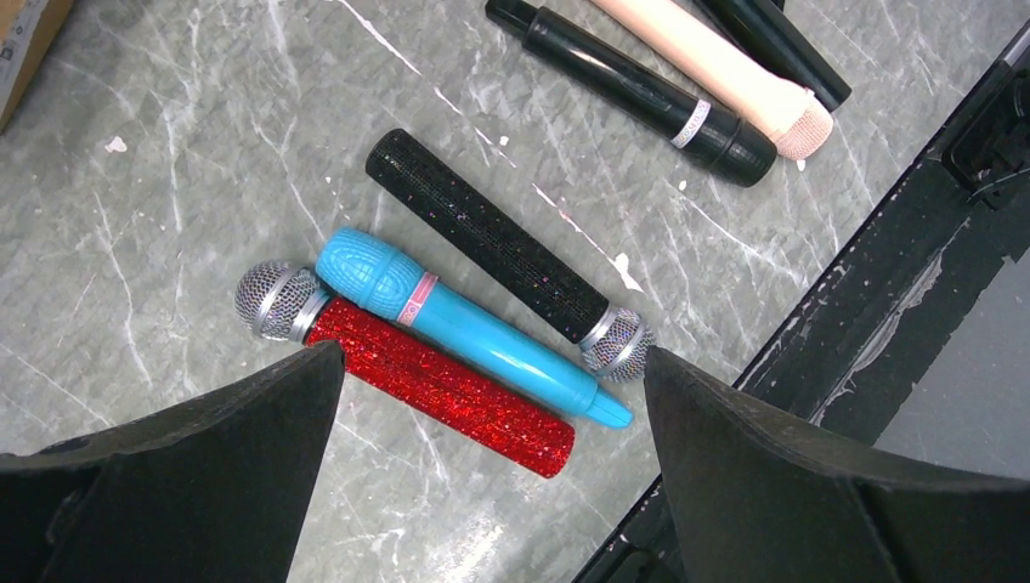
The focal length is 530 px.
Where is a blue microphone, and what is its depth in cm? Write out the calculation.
Location: (362, 266)
Edge pixels: (324, 246), (630, 421)
Apparent span = √((630 - 324)² + (421 - 246)²) = 353 px
Physical span ≈ 23.5 cm
Distance = focal length · physical span / apparent span = 530 · 23.5 / 353 = 35.3 cm
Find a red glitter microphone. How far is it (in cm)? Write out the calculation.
Location: (288, 310)
Edge pixels: (240, 281), (572, 445)
Apparent span = √((572 - 240)² + (445 - 281)²) = 370 px
Physical span ≈ 23.1 cm
Distance = focal length · physical span / apparent span = 530 · 23.1 / 370 = 33.1 cm
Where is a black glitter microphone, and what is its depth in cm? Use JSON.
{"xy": [612, 337], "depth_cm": 34.2}
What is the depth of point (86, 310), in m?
0.336
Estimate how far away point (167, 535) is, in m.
0.074
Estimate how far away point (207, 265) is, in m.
0.349
